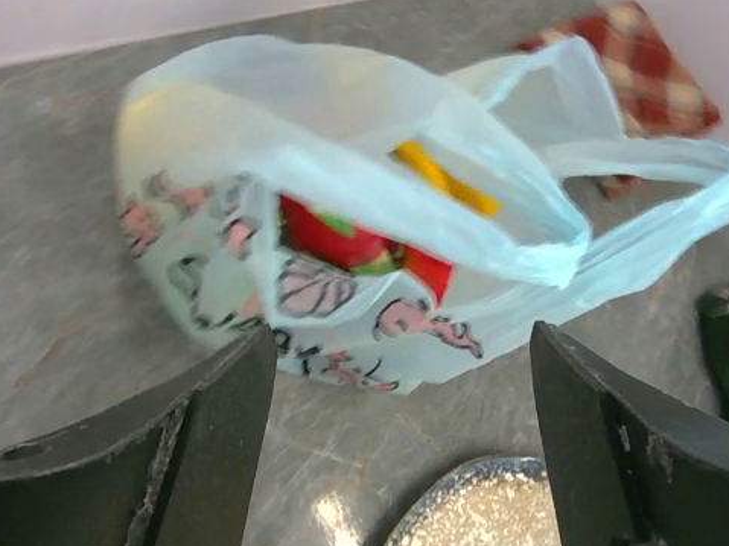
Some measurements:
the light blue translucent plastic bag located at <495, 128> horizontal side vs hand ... right
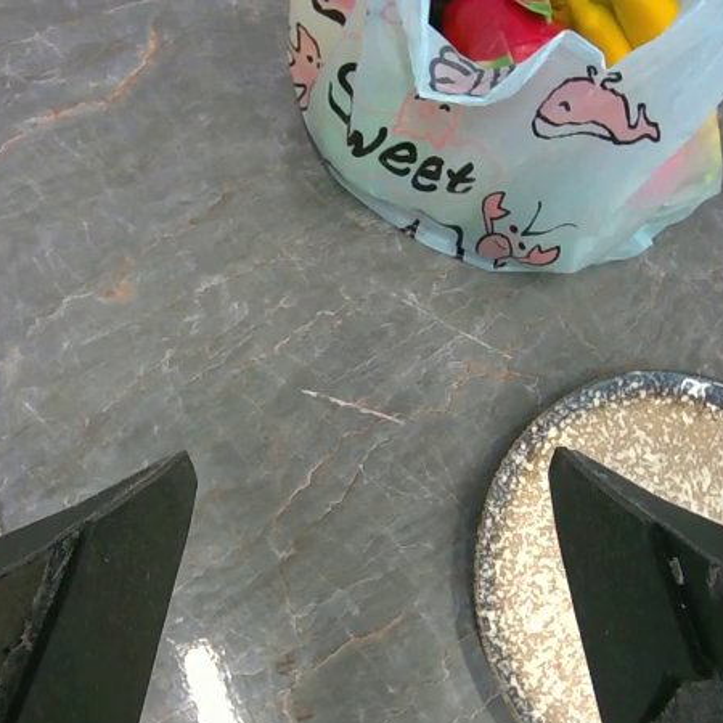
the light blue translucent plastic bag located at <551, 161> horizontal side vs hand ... right
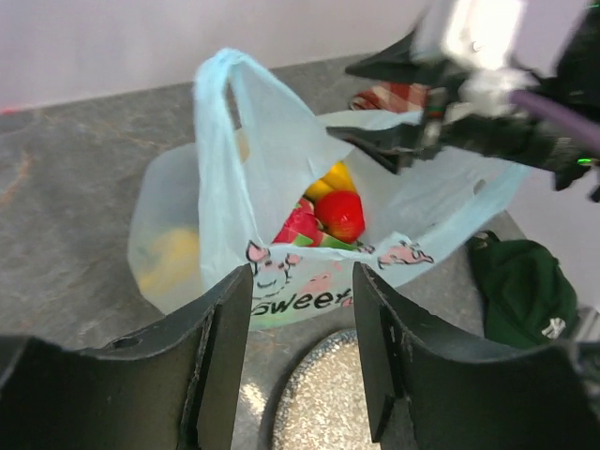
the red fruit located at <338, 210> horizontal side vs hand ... right
